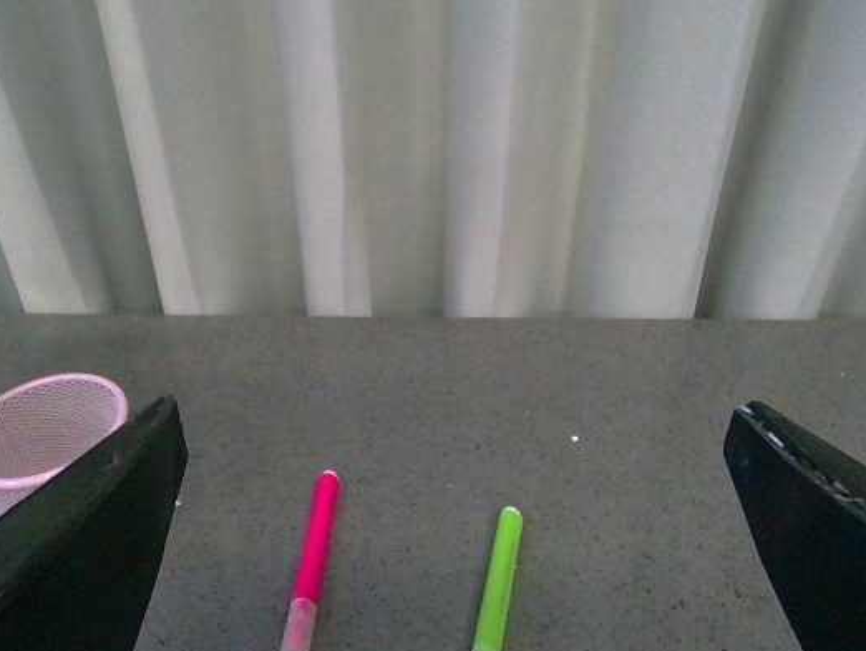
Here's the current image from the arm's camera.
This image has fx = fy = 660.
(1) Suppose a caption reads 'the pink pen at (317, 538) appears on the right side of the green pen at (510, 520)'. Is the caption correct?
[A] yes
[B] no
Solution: [B]
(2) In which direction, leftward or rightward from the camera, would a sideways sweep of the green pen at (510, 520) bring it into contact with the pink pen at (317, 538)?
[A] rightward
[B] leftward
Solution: [B]
